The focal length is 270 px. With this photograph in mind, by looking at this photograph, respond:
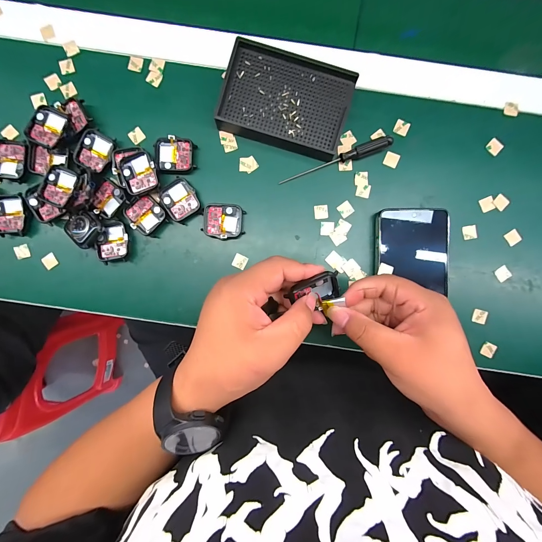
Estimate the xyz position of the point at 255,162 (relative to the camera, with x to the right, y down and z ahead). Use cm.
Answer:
(-1.8, -12.5, 30.9)

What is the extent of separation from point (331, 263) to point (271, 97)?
0.195m

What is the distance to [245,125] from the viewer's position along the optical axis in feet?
0.963

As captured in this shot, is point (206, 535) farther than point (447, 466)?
No

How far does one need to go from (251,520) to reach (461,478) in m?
0.156

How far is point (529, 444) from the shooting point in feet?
0.779

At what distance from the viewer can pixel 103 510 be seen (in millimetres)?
222

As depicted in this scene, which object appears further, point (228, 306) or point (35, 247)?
point (35, 247)

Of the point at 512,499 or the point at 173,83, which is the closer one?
the point at 512,499

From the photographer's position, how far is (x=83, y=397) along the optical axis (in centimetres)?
84.9

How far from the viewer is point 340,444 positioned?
22.2 cm

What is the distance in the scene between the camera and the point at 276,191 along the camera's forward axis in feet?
1.011

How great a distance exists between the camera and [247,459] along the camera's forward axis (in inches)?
7.94

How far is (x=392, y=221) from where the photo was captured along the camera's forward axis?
0.974 ft

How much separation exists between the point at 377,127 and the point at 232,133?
0.544ft

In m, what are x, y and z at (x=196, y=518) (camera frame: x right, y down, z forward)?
(-0.046, 0.153, 0.166)

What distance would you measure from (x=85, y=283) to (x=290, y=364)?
10.19 inches

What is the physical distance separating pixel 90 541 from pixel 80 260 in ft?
0.838

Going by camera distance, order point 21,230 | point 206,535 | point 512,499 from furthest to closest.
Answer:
point 21,230
point 512,499
point 206,535

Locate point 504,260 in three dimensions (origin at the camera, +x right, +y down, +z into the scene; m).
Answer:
(0.269, -0.012, 0.310)

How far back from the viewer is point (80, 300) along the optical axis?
315 mm

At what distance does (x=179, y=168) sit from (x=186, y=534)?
1.023 feet

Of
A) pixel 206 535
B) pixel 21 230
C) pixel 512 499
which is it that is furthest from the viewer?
pixel 21 230
